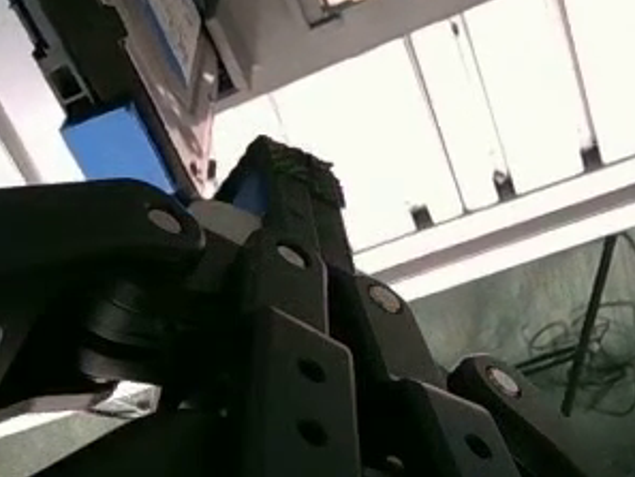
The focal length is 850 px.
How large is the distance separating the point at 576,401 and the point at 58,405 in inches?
61.01

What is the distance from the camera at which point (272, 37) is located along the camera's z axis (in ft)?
1.152

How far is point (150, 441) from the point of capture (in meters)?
0.081

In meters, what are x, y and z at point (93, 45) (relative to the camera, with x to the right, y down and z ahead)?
(-0.054, -0.047, 0.201)

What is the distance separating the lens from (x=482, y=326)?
57.54 inches

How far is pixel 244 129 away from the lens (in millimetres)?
379

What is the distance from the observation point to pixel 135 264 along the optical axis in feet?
0.339

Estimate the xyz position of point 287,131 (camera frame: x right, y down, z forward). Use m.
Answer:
(-0.014, -0.048, 0.382)

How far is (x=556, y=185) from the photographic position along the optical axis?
404 mm

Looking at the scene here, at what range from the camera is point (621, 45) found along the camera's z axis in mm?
374

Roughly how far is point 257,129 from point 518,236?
0.446 feet

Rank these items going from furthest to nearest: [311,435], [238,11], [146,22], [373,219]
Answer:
1. [373,219]
2. [238,11]
3. [146,22]
4. [311,435]

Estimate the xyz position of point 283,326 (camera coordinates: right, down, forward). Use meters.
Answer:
(-0.004, 0.010, 0.099)

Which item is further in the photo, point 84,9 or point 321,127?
point 321,127

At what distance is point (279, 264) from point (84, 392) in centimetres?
3.2

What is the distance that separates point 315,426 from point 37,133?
12.65 inches

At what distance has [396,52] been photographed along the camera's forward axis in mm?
369

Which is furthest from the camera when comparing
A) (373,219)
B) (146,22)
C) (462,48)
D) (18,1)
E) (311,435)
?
(373,219)

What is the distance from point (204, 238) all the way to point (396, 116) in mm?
270

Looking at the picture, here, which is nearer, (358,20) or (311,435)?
(311,435)

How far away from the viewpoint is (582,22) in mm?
368

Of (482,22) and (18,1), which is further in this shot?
(482,22)
